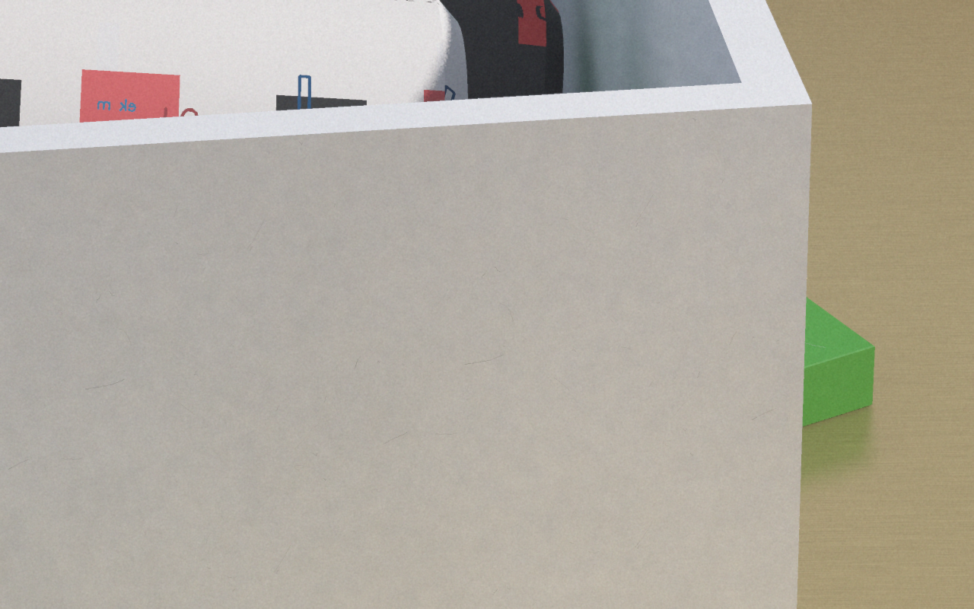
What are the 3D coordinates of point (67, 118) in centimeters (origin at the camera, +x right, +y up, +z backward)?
(-8.9, 3.9, -56.3)

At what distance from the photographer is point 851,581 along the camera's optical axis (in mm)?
626

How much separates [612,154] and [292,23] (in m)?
0.149

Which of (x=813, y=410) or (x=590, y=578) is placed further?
(x=813, y=410)

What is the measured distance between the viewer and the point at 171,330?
1.511 ft

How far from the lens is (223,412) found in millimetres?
469

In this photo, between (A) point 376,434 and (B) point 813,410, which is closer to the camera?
(A) point 376,434

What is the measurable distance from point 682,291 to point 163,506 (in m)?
0.100

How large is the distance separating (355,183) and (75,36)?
0.462ft

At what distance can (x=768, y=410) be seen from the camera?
0.478 m

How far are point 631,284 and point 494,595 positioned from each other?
6.8 centimetres

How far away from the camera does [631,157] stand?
0.452 metres

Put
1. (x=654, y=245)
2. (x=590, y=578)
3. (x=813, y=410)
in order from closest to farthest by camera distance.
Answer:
(x=654, y=245) → (x=590, y=578) → (x=813, y=410)

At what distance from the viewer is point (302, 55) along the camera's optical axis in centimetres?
57.6

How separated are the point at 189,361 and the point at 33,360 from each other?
0.088 feet

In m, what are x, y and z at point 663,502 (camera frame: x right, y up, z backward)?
(0.032, -0.036, -0.485)

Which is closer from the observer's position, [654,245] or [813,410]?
[654,245]

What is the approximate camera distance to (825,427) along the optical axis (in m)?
0.687

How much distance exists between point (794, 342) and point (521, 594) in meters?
0.070

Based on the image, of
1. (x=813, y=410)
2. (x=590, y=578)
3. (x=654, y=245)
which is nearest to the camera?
(x=654, y=245)

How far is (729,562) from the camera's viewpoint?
49.3 cm

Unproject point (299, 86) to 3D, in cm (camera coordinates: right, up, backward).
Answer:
(-4.0, 4.7, -57.3)

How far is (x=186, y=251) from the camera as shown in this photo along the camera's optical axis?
45.4cm
